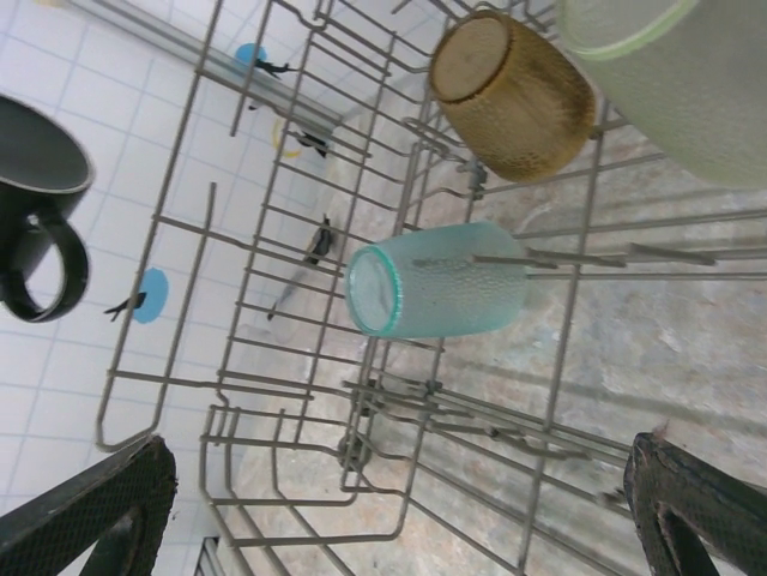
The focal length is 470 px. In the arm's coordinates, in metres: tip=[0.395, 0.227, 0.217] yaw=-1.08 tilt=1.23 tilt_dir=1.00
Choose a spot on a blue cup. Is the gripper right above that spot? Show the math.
Blue cup: at (438, 294)
Going straight down, the gripper lands: right of the image
Offset right in the image ≈ -0.097 m
Offset up in the image ≈ 0.112 m
Image right, in the arm's axes = (cos(yaw), sin(yaw)) = (cos(-1.08), sin(-1.08)) = (0.471, -0.882)
Image up, in the arm's axes = (-sin(yaw), cos(yaw)) = (0.882, 0.471)
Move = offset right * image right + offset up * image up = -0.097 * (0.471, -0.882) + 0.112 * (0.882, 0.471) = (0.053, 0.138) m
Goal = tip + move = (0.395, 0.227) + (0.053, 0.138) = (0.448, 0.365) m
Distance to move = sqrt(0.053^2 + 0.138^2) = 0.148 m
Lined up (within 0.02 m)? 0.148 >= 0.02, so no
